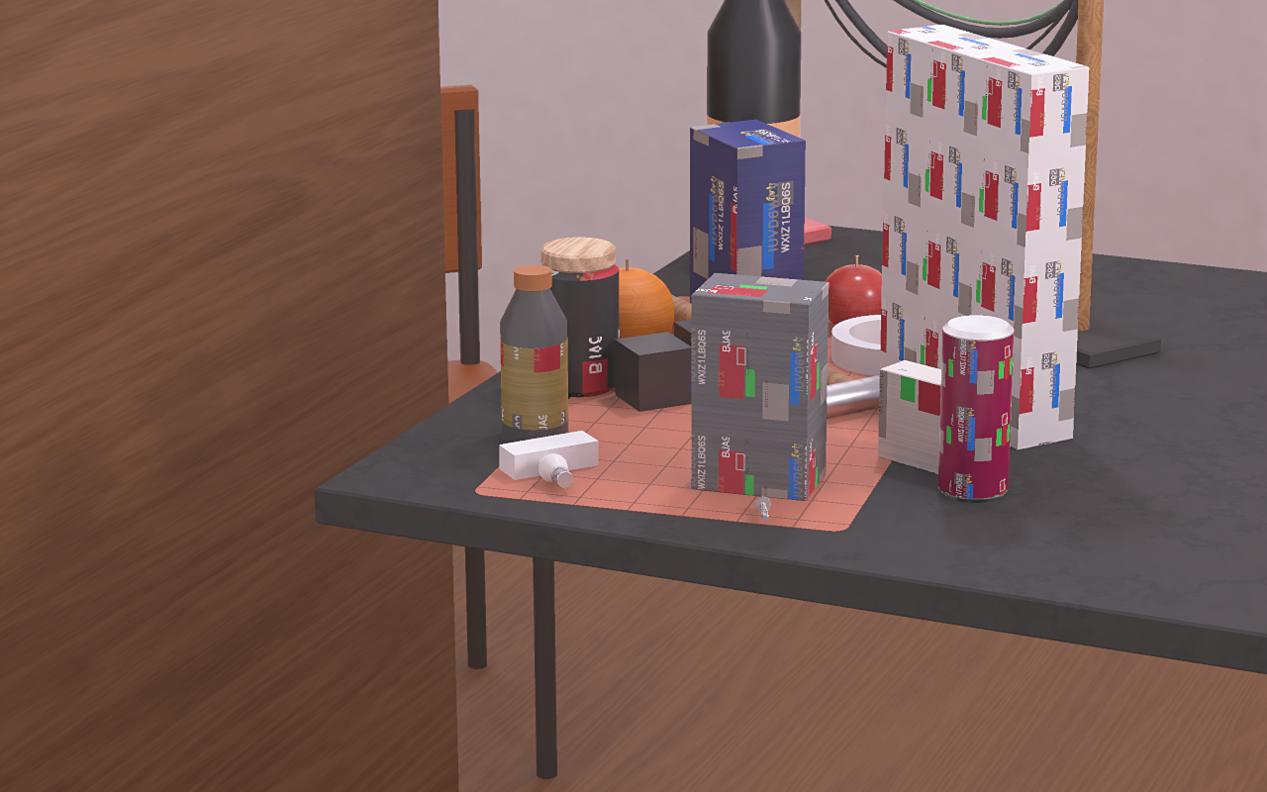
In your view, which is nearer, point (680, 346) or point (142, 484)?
point (680, 346)

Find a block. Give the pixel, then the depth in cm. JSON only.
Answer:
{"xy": [534, 450], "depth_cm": 228.0}

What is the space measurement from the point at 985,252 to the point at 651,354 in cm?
28.9

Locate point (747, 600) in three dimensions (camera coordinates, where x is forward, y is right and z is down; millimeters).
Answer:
(4497, 174, 311)

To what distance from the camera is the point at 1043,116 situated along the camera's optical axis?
2257 mm

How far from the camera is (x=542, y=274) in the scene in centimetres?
231.8

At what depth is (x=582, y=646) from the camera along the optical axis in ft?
14.205

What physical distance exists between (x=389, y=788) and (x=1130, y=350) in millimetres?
1080

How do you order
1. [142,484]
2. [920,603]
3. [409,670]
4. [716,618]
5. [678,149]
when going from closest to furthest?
[920,603] → [142,484] → [409,670] → [716,618] → [678,149]

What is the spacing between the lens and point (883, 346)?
2.483 m

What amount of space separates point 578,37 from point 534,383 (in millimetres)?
2812

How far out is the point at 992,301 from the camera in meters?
2.334

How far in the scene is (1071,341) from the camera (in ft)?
7.653

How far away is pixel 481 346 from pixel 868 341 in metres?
2.644

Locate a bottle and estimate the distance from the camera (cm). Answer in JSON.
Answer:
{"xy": [534, 359], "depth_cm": 232.5}

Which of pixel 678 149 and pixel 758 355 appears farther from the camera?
pixel 678 149

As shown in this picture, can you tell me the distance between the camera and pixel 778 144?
261.2 cm

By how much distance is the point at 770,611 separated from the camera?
4.455 meters

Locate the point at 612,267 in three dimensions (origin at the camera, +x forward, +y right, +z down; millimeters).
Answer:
(2453, -18, -106)
